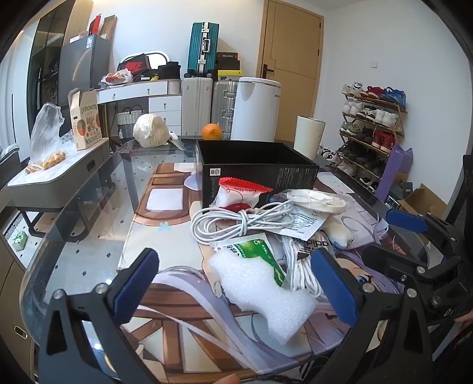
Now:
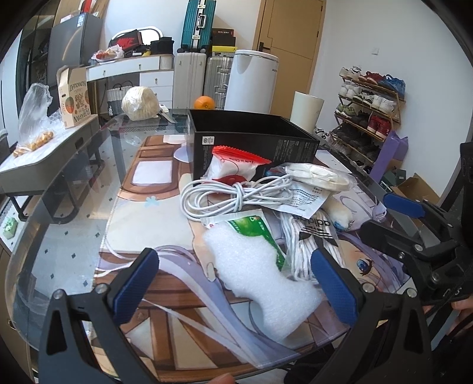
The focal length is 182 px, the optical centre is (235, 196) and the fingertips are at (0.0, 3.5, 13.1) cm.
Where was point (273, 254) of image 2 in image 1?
[271, 271]
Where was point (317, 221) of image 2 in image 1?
[315, 242]
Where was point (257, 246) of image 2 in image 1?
[257, 266]
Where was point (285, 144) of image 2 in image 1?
[286, 172]
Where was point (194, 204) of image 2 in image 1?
[203, 229]
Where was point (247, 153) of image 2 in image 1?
[250, 183]
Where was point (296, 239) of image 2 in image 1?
[295, 259]
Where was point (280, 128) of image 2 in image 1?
[282, 156]
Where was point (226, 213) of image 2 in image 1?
[232, 237]
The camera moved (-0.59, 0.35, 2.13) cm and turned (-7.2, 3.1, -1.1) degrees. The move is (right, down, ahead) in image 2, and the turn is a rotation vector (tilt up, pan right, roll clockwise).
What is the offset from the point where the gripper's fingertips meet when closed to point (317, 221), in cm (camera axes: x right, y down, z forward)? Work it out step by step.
In image 1: (315, 242)
Lens distortion: too large to triangulate
Depth by eye: about 17.4 cm
Right of the camera: about 8.5 cm
Down from the camera: about 2.6 cm
Offset = (right, down, depth) - fingertips = (8.5, 2.6, 17.4) - (0.0, 3.5, 13.1) = (8.5, -0.9, 4.3) cm
Between the fingers? no
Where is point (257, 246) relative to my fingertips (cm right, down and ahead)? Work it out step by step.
In image 1: (257, 266)
Lens distortion: too large to triangulate
Depth by eye: about 12.0 cm
Right of the camera = (x - centre x) * depth / focal length = (257 - 235) * 12.0 / 182 = 1.5 cm
Down from the camera = (y - centre y) * depth / focal length = (246 - 196) * 12.0 / 182 = 3.3 cm
Offset = (right, down, depth) - fingertips = (1.5, 3.3, 12.0) - (0.0, 3.5, 13.1) = (1.5, -0.2, -1.1) cm
Between the fingers? yes
